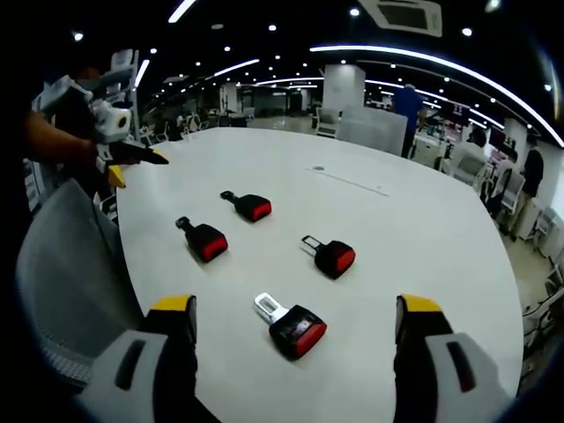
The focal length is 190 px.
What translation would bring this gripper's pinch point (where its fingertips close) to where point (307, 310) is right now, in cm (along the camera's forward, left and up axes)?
(5.1, -1.5, -3.7)

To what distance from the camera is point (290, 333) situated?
0.505 feet

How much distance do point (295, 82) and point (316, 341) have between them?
7152 millimetres

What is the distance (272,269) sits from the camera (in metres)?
0.261

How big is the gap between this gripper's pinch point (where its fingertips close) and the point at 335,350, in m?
0.103

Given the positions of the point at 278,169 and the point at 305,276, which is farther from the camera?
the point at 278,169

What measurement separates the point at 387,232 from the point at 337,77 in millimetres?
5759

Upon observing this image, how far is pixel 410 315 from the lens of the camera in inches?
2.91

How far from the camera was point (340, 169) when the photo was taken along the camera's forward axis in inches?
24.36

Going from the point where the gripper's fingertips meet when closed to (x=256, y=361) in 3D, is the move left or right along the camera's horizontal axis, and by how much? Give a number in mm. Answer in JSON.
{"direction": "left", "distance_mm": 37}

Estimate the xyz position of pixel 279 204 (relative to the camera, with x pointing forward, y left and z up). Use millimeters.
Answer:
(409, 19, 25)

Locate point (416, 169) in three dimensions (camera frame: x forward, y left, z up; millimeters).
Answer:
(742, -631, 231)

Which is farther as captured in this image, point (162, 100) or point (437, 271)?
point (162, 100)

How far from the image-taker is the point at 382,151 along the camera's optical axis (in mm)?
977

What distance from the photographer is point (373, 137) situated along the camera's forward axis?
0.996 metres

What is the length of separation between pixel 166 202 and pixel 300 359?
18.19 inches

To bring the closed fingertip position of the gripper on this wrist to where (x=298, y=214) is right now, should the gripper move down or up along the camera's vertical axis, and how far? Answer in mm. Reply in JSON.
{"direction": "up", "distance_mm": 65}

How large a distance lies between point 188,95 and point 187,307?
23.109 feet

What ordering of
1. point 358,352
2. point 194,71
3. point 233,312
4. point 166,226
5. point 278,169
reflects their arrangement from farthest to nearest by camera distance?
point 194,71
point 278,169
point 166,226
point 233,312
point 358,352

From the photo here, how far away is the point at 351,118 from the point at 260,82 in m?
6.256

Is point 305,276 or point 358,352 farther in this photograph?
point 305,276

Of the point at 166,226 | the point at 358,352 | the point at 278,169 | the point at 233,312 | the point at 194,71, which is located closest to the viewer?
the point at 358,352

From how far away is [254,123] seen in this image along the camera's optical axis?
5.261 m

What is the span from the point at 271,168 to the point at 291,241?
0.356m

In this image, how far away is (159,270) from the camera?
23.7cm

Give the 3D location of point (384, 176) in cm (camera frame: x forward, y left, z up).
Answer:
(60.1, -34.8, 14.4)

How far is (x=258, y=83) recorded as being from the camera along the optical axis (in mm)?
5431
